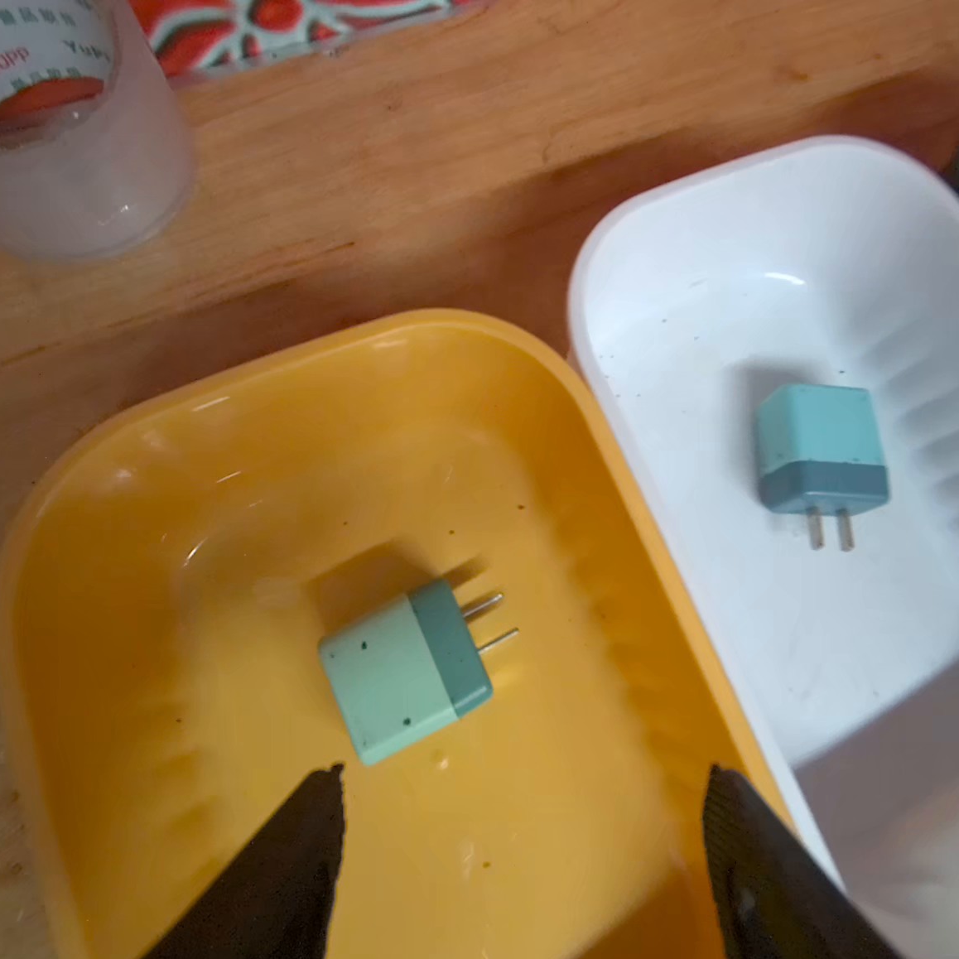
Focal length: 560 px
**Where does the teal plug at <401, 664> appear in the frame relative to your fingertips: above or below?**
above

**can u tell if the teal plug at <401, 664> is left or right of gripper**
left

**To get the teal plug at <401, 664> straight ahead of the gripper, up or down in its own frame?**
down

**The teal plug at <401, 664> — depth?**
~17.5cm

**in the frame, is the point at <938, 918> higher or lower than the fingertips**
lower

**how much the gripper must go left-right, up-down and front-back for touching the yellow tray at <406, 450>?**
left by 4.3cm, up by 0.0cm and forward by 13.6cm

